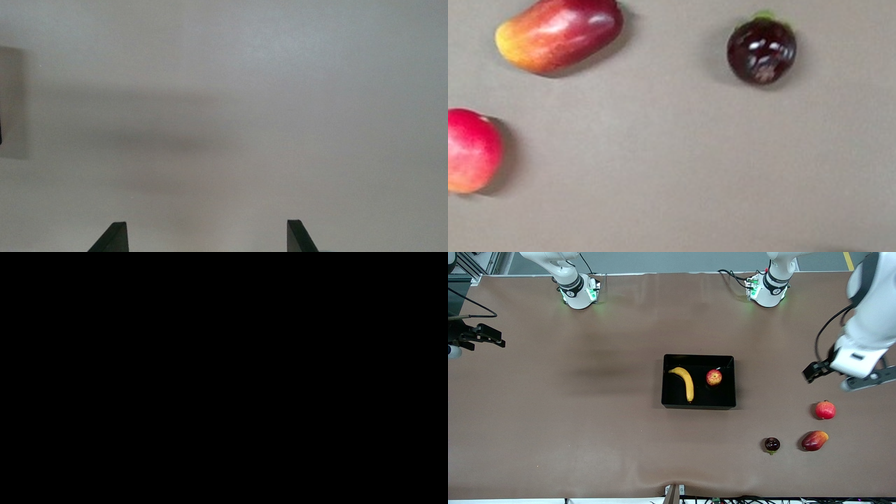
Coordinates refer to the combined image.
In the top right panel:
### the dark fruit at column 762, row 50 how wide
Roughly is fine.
~6 cm

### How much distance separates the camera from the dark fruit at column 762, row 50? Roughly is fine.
~50 cm

